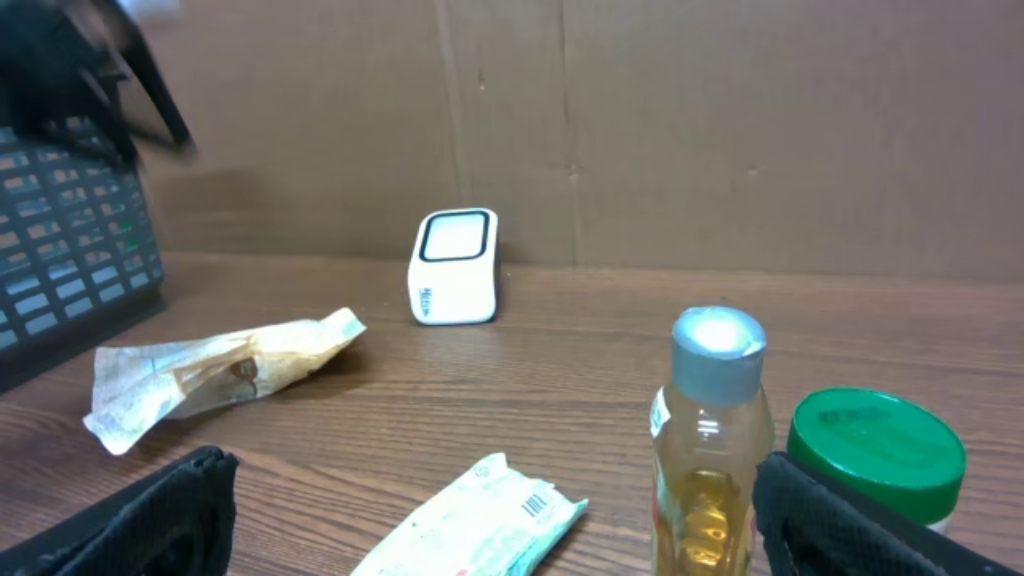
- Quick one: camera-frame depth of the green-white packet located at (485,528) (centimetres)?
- Approx. 28 cm
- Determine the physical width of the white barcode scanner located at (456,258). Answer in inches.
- Approx. 4 in
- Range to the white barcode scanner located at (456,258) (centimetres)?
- Approx. 54 cm
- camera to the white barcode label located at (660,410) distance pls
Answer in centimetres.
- Approx. 19 cm
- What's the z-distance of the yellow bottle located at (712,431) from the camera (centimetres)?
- Approx. 18 cm
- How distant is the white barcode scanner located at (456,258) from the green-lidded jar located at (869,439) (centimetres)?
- Approx. 39 cm
